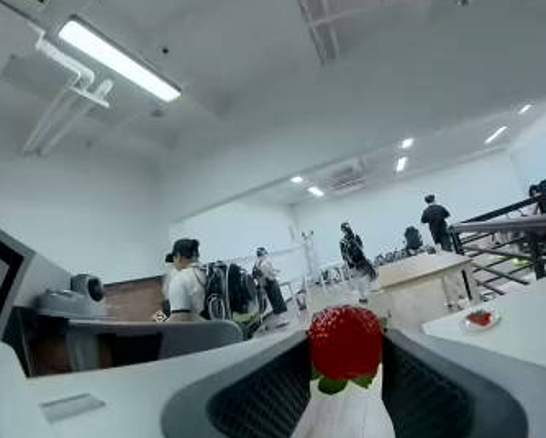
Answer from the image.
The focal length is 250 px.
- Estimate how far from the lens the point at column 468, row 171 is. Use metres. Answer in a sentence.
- Seen from the camera, the point at column 468, row 171 lies at a depth of 4.62m.
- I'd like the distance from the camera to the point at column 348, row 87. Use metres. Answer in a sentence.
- The range from the camera to the point at column 348, row 87 is 2.68m.
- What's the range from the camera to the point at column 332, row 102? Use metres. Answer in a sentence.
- Relative to the camera, the point at column 332, row 102 sits at a depth of 2.77m.
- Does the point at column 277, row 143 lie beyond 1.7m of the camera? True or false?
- true
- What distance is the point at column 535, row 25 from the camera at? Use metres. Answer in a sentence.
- Judging by eye, the point at column 535, row 25 is 1.51m from the camera.
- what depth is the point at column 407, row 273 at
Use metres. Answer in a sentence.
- Judging by eye, the point at column 407, row 273 is 1.98m from the camera.
